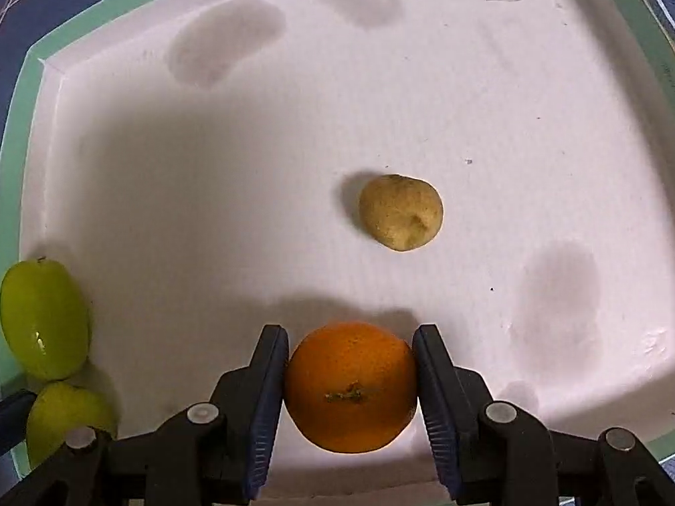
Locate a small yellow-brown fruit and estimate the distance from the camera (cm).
<402, 212>, 12 cm
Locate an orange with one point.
<351, 386>
